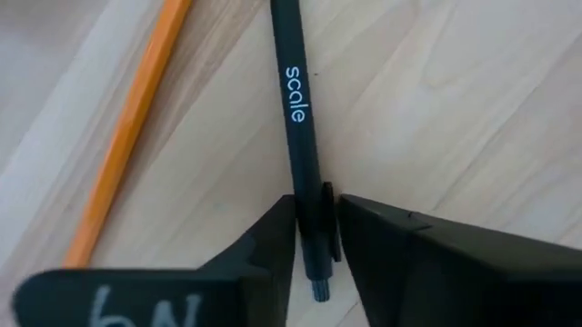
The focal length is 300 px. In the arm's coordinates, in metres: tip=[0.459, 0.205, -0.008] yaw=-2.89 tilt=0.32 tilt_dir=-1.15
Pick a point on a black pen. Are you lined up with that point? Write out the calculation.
Black pen: at (297, 136)
Going straight down, the gripper lands at: (319, 213)
Gap right in the image ≈ -0.007 m
Gap up in the image ≈ 0.028 m
Image right, in the arm's axes = (cos(yaw), sin(yaw)) = (cos(-2.89), sin(-2.89)) = (-0.969, -0.249)
Image up, in the arm's axes = (-sin(yaw), cos(yaw)) = (0.249, -0.969)
Move = gap right · image right + gap up · image up = -0.007 · (-0.969, -0.249) + 0.028 · (0.249, -0.969) = (0.014, -0.025) m
Target = tip + move = (0.459, 0.205) + (0.014, -0.025) = (0.473, 0.180) m
Distance to move = √(0.014² + (-0.025)²) = 0.029 m
Lined up (within 0.02 m)? 0.029 ≥ 0.02, so no
